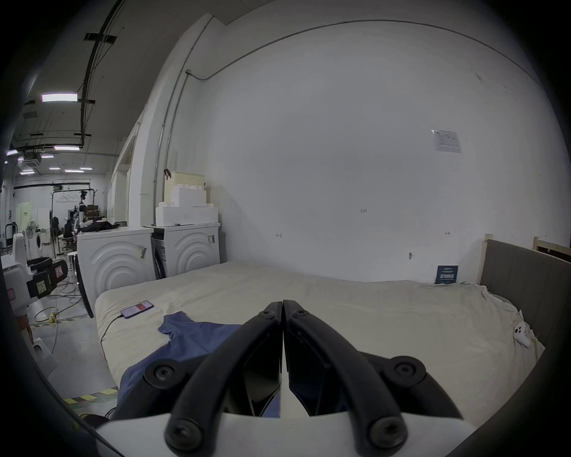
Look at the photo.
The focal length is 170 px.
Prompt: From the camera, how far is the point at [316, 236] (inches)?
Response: Close to 47.2 in.

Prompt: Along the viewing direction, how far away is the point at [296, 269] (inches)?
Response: Roughly 50.8 in.

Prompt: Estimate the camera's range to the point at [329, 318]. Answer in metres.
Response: 0.606 m.

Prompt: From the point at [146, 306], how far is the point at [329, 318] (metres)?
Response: About 0.822 m apart.

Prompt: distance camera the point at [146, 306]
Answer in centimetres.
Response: About 55.3 cm from the camera.

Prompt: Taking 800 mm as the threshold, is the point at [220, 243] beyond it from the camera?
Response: Yes

